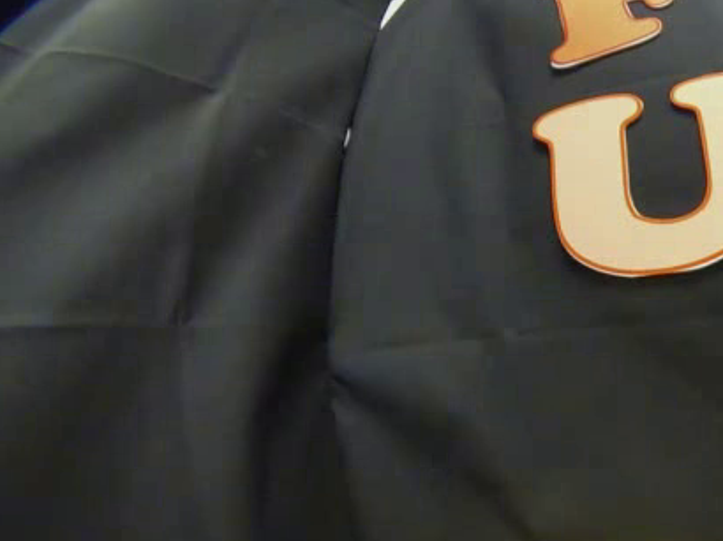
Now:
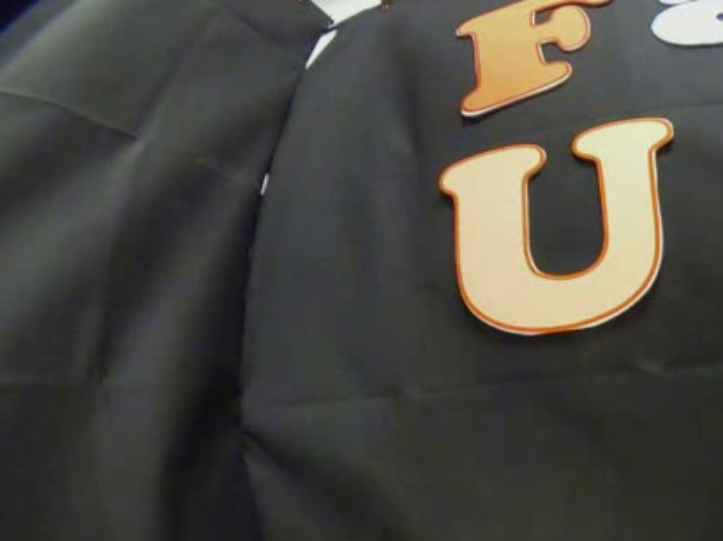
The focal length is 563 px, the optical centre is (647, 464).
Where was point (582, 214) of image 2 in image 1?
[684, 160]
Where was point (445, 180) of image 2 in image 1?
[538, 128]
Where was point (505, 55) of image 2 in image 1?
[590, 12]
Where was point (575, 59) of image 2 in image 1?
[664, 15]
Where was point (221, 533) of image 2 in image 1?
[307, 477]
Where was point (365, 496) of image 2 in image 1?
[459, 441]
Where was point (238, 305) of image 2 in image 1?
[326, 251]
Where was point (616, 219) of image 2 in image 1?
[719, 165]
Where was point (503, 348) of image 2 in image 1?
[604, 290]
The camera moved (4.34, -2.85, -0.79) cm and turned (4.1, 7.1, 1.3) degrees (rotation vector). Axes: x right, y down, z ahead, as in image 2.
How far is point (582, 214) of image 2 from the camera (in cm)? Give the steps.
Same point in image 1: (684, 160)
Lens distortion: too large to triangulate
Depth by eye ≈ 68.5 cm
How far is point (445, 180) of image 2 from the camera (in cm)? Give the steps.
Same point in image 1: (538, 128)
Lens distortion: too large to triangulate
Depth by eye ≈ 69.8 cm
